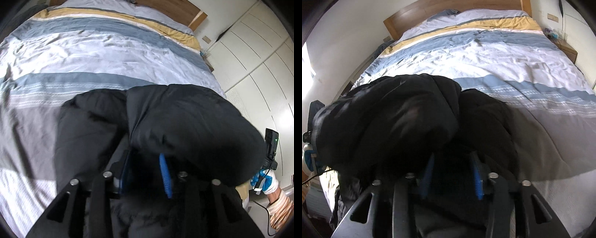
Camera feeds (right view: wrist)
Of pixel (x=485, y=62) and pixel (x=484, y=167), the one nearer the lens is pixel (x=484, y=167).
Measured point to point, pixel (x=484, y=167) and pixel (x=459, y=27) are 104 centimeters apart.
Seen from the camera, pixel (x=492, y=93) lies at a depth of 26 centimeters.
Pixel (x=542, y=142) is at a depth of 16 centimeters.
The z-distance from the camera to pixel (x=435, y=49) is 53 centimeters.
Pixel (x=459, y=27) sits 68 centimeters from the camera.
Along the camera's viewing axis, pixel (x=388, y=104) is 10 centimeters out.
